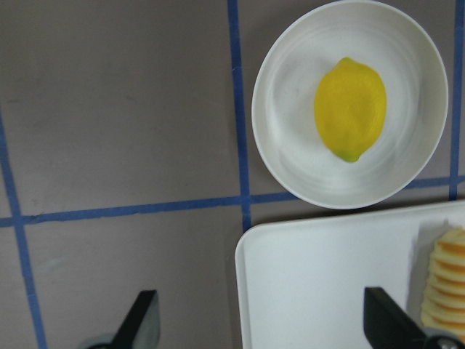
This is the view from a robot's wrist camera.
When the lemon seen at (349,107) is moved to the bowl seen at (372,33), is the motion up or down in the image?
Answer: up
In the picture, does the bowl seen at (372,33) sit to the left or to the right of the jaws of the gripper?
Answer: right
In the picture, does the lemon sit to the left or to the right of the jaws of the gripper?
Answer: right
